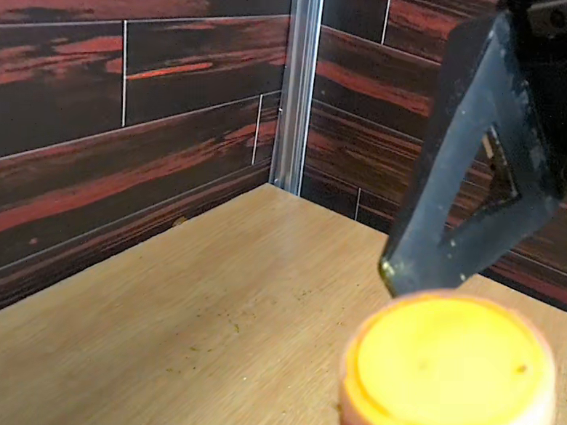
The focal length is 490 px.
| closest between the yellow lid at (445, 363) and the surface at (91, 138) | yellow lid at (445, 363) |
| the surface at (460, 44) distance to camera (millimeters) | 132 |
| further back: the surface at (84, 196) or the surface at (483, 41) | surface at (84, 196) |
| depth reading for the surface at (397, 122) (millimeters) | 713 |
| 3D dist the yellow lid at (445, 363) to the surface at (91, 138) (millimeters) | 558 |
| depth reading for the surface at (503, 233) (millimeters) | 133 |
